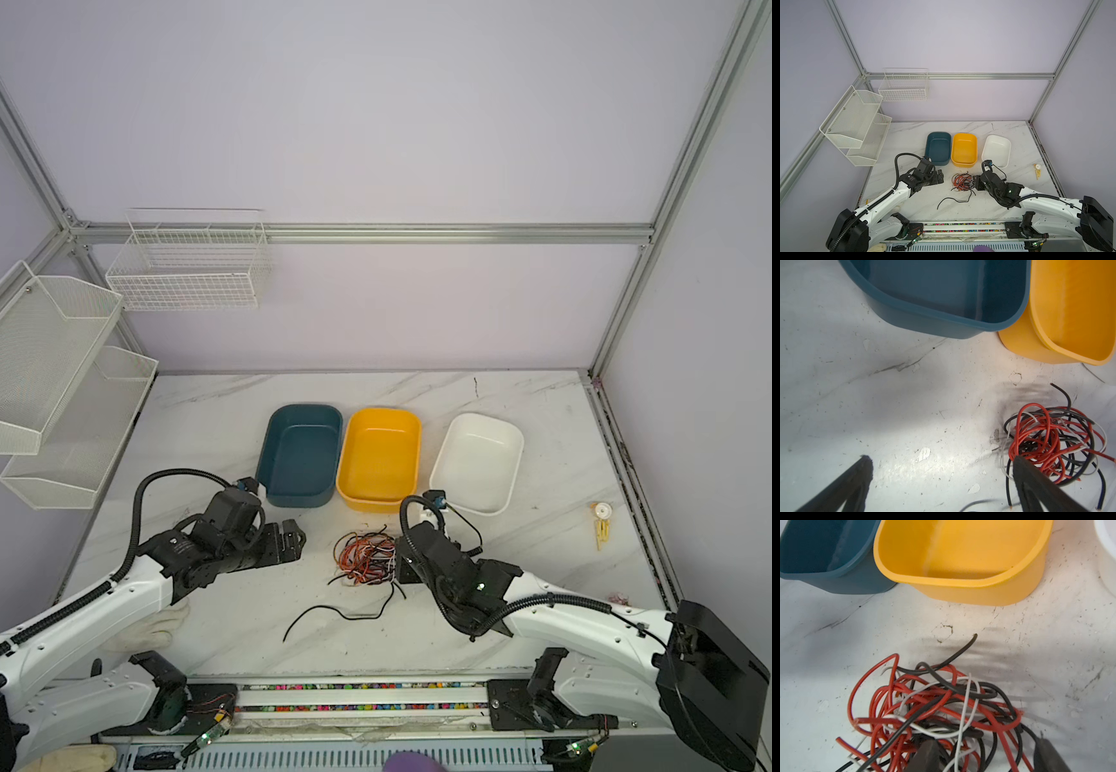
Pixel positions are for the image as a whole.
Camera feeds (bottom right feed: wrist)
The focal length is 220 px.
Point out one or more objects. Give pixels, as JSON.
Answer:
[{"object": "yellow tub", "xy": [979, 591]}, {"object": "cables", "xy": [929, 707]}]

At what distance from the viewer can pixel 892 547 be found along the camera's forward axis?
0.736ft

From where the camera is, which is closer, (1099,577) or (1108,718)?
(1108,718)

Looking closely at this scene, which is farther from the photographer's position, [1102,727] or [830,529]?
[830,529]

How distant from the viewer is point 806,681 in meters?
0.312

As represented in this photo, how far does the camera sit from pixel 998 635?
20.4 centimetres

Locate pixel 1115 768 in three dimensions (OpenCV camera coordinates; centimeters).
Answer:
(11.4, 7.9, 14.1)

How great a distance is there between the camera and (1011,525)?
0.728ft

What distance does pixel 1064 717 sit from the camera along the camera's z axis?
0.535 feet

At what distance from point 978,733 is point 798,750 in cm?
23.0

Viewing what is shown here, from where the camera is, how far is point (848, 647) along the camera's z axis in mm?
293

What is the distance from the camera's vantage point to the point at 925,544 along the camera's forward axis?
0.852 feet

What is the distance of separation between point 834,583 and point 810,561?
10.2 cm

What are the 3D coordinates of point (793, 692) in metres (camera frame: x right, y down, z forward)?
(-0.189, 0.051, 0.318)

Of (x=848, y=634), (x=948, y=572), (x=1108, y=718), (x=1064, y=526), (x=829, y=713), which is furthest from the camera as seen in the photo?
(x=848, y=634)

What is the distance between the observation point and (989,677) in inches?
7.83

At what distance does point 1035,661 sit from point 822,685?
25.1 cm

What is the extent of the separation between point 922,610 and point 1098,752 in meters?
0.204
